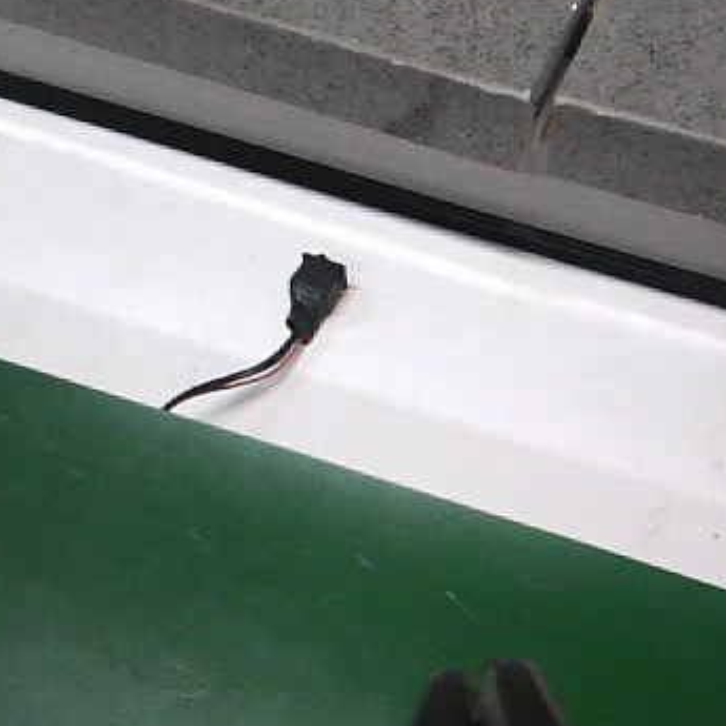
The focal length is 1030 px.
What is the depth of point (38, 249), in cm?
47.2
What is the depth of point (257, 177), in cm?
50.1
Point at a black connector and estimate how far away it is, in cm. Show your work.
Position in the image: (318, 285)
Endpoints: (293, 333), (330, 260)
Span in pixels = √((330 − 293)² + (333 − 260)²) = 82 px
Physical span ≈ 3.8 cm
Distance from the camera = focal length × physical span / span in pixels = 1030 × 3.8 / 82 = 47.7 cm
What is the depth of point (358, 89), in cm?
42.7
